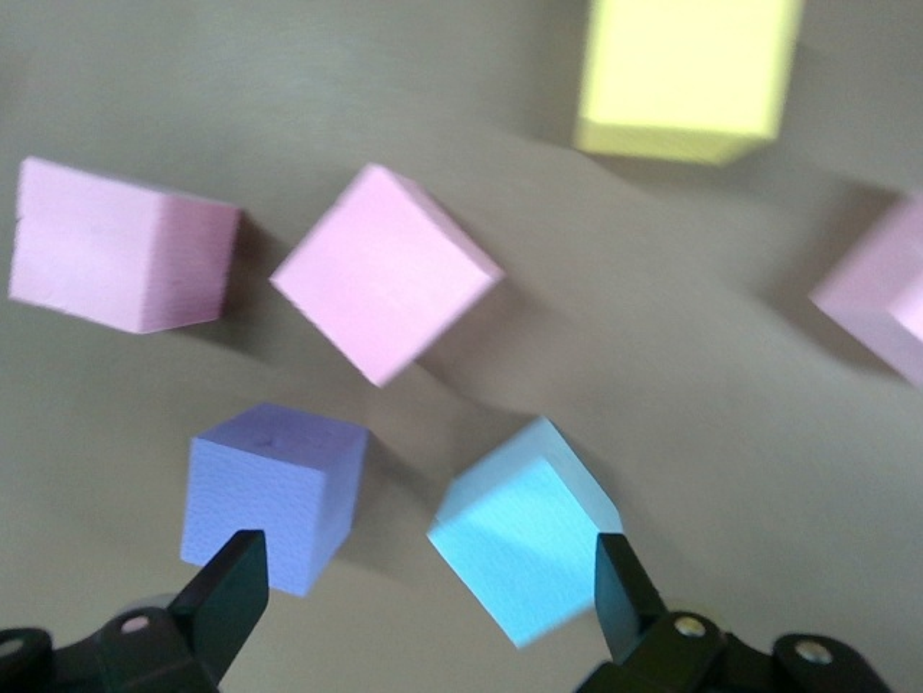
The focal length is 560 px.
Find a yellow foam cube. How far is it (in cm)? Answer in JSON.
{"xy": [684, 75], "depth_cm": 18.7}
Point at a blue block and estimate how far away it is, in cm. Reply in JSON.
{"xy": [277, 469], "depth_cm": 23.4}
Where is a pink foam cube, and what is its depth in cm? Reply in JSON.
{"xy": [873, 292], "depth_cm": 21.2}
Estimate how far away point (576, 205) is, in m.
0.26
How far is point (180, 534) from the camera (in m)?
0.32
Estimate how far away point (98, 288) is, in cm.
23.2
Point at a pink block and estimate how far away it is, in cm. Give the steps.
Position in the image: (126, 256)
Edges: (101, 322), (134, 181)
Size in pixels = sqrt((134 - 101)^2 + (322 - 181)^2) = 145 px
Physical size: about 6.0 cm
Distance = focal length * physical size / size in pixels = 560 * 6.0 / 145 = 23.2 cm
